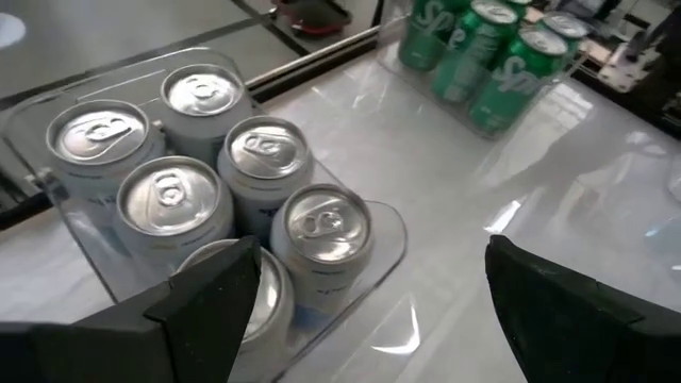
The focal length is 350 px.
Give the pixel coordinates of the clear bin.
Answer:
(385, 231)

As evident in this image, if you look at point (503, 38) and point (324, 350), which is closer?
point (324, 350)

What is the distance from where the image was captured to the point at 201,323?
71 millimetres

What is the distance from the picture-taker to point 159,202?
0.652 feet

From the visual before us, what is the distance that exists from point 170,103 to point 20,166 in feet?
0.591

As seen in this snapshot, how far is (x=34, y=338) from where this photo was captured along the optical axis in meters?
0.037

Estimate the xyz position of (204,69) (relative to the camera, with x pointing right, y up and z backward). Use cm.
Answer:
(-11.1, 10.0, -27.4)

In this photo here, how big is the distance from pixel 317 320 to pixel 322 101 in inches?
12.38

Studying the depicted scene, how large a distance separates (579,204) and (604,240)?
0.171ft

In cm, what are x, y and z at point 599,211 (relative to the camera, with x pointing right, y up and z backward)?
(33.1, -2.1, -44.0)

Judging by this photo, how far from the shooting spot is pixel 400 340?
305 millimetres

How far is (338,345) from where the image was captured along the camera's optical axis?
11.59 inches

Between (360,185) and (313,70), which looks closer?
(360,185)

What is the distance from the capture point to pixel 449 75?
46.9 centimetres

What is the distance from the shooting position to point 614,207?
448 mm

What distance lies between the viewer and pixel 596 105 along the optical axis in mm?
582

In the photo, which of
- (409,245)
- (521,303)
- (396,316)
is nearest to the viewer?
(521,303)

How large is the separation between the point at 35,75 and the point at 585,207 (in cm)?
214.0
